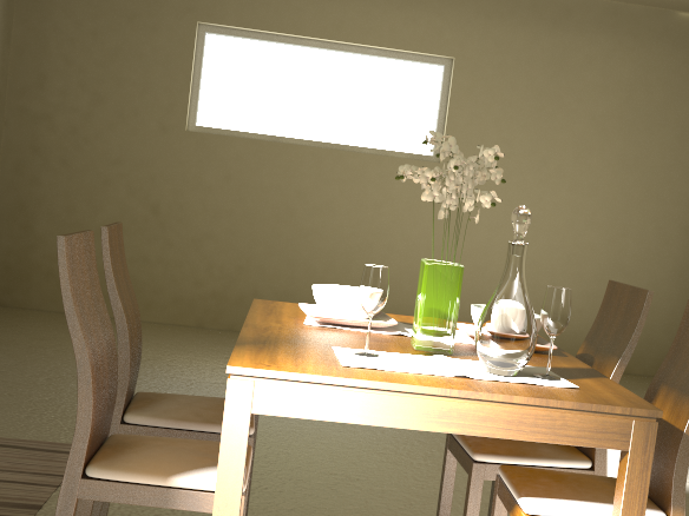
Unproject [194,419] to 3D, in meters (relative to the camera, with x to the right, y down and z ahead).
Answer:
(-0.45, 0.48, 3.14)

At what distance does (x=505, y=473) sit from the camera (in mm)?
2928

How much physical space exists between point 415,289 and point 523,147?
1431 millimetres

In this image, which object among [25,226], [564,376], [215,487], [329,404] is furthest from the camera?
[25,226]

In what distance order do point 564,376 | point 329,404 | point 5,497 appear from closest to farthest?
point 329,404
point 564,376
point 5,497

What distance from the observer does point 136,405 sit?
10.6 feet

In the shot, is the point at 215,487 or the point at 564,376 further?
the point at 564,376

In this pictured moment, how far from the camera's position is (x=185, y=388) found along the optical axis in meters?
5.95

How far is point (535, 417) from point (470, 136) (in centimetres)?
617

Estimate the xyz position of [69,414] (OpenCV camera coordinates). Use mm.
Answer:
(-1304, 743, 5035)

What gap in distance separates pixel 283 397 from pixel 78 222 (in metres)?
6.27

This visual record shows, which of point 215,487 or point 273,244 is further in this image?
point 273,244

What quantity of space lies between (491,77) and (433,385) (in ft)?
20.7

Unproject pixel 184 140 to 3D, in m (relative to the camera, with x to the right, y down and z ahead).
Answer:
(-1.24, -0.91, 8.26)

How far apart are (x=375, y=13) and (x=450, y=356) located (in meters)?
5.83

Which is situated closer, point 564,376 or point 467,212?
point 564,376

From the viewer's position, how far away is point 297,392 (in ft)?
7.66

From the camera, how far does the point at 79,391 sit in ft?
8.31

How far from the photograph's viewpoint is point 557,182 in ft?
27.6

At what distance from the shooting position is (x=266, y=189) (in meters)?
8.31

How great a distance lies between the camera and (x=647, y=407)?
2.40 metres

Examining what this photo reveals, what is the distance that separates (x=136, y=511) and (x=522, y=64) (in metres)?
5.66

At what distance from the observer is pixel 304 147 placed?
8308 millimetres
